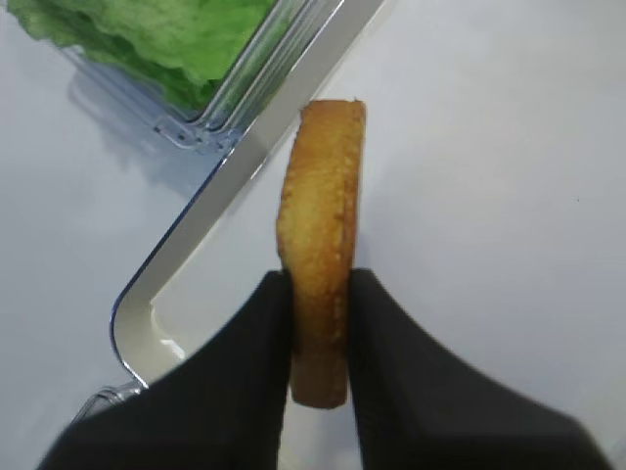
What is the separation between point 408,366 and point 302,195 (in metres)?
0.05

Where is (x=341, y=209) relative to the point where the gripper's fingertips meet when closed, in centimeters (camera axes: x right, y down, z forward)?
(0.6, -2.9, -0.8)

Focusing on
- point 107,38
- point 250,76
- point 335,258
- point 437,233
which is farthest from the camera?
point 437,233

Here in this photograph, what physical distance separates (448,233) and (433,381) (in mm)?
194

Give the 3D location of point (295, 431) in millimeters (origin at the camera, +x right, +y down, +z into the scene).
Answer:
(-10, 124, 273)

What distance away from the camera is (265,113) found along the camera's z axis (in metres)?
0.26

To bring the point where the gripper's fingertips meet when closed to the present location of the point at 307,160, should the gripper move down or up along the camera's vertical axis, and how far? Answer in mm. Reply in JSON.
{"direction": "up", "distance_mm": 41}

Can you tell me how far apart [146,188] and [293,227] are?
0.693 ft

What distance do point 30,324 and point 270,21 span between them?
25.2cm

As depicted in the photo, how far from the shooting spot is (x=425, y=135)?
10.15 inches

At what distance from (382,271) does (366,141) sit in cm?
7.2

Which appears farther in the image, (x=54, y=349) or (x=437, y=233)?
(x=54, y=349)

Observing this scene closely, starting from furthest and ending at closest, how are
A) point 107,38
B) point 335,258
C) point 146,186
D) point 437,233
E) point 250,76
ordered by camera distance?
point 146,186 → point 437,233 → point 250,76 → point 107,38 → point 335,258

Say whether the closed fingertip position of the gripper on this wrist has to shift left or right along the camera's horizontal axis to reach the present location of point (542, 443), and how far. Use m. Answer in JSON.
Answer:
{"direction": "right", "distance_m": 0.023}

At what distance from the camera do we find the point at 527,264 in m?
0.25

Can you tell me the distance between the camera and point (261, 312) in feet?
0.31

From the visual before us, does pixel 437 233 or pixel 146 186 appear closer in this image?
pixel 437 233

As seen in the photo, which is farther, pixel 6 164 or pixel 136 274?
pixel 6 164

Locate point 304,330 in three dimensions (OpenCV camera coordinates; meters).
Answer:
(-0.002, 0.029, 0.116)

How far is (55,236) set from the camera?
31.3cm

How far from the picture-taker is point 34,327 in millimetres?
316

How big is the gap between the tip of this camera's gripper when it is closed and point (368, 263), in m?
0.15

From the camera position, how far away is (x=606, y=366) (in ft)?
0.78

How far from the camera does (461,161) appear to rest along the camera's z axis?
254 millimetres

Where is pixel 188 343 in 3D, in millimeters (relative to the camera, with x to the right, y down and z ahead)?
(-75, 78, 287)

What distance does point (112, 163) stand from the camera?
304 millimetres

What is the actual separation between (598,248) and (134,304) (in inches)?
9.91
